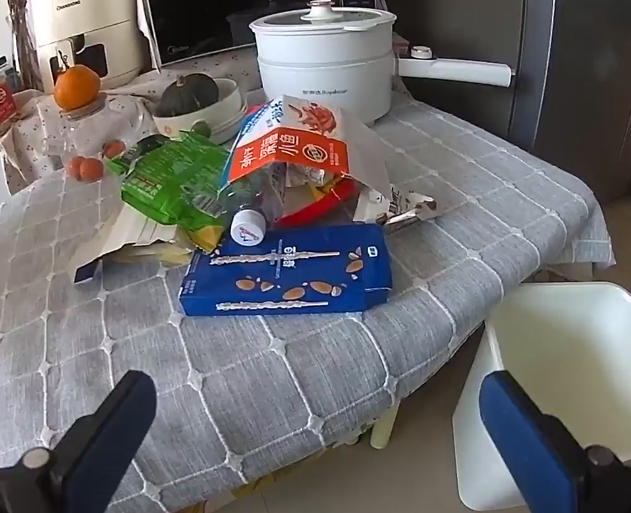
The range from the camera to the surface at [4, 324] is 12.6 in.
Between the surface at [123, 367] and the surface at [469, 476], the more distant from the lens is the surface at [469, 476].
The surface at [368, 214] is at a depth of 15.1 in.
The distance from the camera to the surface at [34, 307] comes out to 13.4 in.
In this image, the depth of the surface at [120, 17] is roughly 23.7 in.
